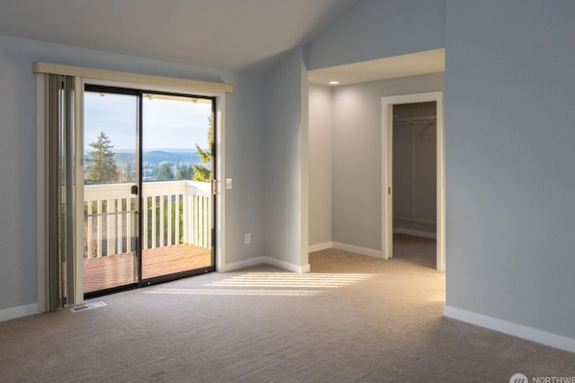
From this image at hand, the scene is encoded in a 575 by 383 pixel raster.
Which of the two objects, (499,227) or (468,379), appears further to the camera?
(499,227)

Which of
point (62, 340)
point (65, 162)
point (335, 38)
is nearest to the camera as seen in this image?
point (62, 340)

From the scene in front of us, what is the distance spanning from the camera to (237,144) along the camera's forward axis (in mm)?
5543

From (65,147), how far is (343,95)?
377cm

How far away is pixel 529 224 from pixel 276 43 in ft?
10.1

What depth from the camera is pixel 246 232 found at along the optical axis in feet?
18.8

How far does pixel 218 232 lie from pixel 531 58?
3.62m

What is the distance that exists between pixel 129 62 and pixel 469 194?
339 cm

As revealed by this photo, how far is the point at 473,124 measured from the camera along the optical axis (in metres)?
3.77

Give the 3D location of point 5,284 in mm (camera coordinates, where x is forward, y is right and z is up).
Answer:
(3862, -2326, -765)

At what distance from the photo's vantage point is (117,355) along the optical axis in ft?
10.6

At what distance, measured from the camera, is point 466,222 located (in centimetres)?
387

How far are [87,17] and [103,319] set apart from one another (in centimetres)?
249

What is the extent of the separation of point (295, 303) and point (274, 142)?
2118 millimetres

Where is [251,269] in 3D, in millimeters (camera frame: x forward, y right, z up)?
(5558, -429, -932)

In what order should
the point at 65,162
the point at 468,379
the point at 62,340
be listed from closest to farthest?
the point at 468,379 → the point at 62,340 → the point at 65,162

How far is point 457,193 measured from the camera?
12.9ft

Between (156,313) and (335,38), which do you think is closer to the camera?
(156,313)

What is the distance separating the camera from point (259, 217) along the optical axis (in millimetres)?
5838

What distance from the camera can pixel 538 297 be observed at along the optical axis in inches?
136

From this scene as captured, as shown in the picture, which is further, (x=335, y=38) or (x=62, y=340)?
(x=335, y=38)

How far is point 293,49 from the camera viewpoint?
17.2ft

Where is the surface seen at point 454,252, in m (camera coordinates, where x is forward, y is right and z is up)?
(3.95, 1.41, -0.52)
